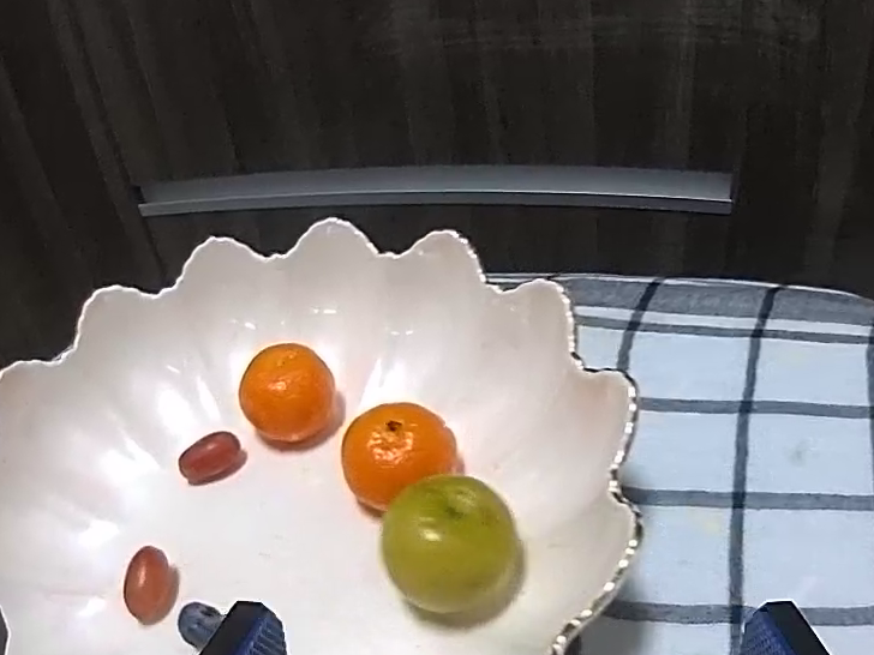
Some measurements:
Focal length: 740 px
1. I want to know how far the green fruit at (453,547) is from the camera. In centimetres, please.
Looks like 24.1 cm.
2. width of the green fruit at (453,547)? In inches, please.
1.8 in, roughly.
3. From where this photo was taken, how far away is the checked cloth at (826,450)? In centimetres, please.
The camera is 30.9 cm from the checked cloth at (826,450).
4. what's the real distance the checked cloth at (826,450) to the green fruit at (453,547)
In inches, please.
~6.9 in
